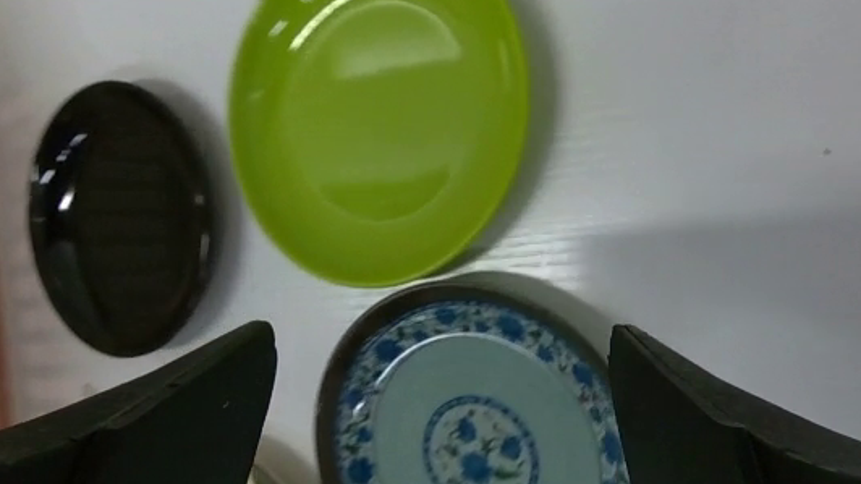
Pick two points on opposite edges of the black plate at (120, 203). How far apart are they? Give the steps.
True size ≈ 14.6 cm
Edge pixels: (122, 83), (122, 355)
Apparent size = 355 - 83 = 272 px
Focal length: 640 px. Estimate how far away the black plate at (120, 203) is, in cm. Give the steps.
Distance from the camera = focal length × true size / apparent size = 640 × 14.6 / 272 = 34.4 cm
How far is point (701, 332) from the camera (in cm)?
22.9
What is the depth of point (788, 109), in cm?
21.1
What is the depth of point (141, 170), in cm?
34.4
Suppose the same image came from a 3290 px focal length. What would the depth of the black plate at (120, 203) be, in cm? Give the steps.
Distance from the camera = focal length × true size / apparent size = 3290 × 14.6 / 272 = 176.6 cm
